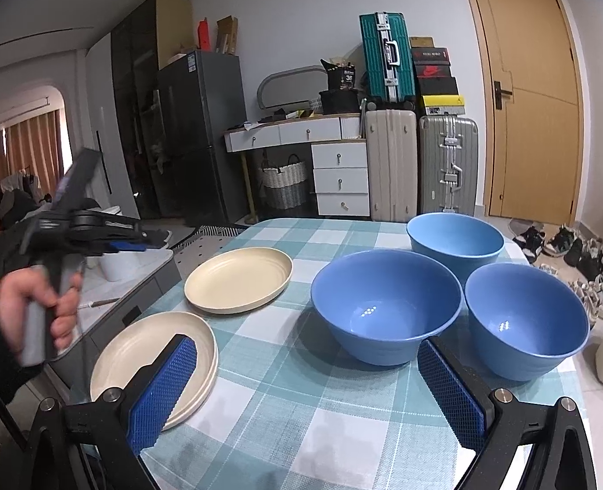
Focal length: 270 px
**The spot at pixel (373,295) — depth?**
13.5 inches.

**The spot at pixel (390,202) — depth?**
60.6 inches.

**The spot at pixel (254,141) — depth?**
66.8 inches.

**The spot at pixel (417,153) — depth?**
54.8 inches.

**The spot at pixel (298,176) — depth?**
70.2 inches.

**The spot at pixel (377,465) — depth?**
6.7 inches.

